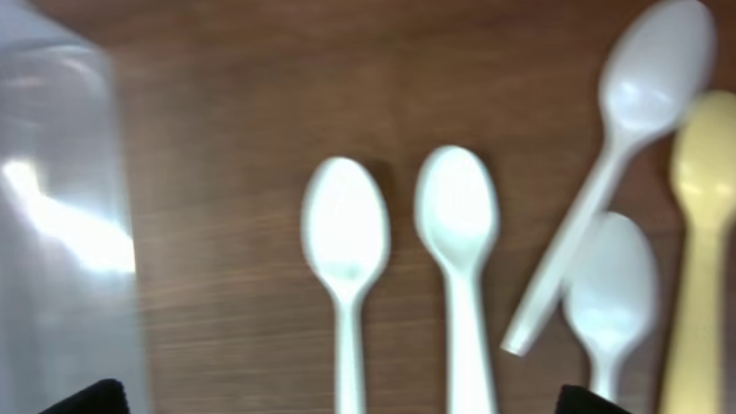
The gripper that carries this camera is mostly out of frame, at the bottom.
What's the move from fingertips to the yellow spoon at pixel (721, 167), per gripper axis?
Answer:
16.3 cm to the right, 2.1 cm up, 11.5 cm forward
